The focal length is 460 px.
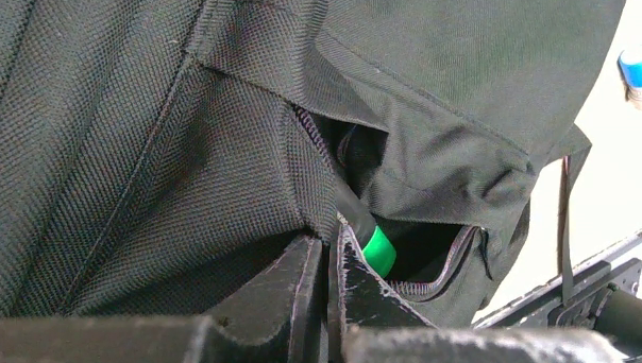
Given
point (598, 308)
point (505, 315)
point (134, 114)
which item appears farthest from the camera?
point (598, 308)

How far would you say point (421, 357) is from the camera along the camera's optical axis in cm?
3.2

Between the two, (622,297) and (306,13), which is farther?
(622,297)

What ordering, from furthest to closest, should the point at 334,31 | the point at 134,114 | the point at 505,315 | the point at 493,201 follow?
the point at 505,315 > the point at 493,201 > the point at 334,31 > the point at 134,114

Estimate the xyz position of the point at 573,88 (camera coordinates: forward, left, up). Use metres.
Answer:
(0.276, -0.160, 0.059)

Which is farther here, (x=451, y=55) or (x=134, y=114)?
(x=451, y=55)

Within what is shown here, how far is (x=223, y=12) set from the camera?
144 mm

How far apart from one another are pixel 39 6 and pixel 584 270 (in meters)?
0.531

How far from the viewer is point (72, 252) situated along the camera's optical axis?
133 millimetres

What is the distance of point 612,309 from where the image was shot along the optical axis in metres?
0.481

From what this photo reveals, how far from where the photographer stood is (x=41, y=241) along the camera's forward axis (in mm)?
130

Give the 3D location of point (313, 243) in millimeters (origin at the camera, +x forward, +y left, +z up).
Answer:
(122, 2, -16)

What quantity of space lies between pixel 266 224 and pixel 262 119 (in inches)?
1.26

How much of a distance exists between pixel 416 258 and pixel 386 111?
0.265 feet

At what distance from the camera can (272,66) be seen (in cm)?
14.6

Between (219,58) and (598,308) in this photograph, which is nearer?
(219,58)

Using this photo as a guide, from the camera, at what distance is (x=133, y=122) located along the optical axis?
0.134 metres

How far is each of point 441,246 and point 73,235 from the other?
0.603 ft

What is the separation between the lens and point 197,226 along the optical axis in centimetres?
13.1

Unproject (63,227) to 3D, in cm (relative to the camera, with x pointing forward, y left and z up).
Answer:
(13.1, 7.0, -1.2)

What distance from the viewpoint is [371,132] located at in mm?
213

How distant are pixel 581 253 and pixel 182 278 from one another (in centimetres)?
46.3

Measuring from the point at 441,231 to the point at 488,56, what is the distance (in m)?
0.100
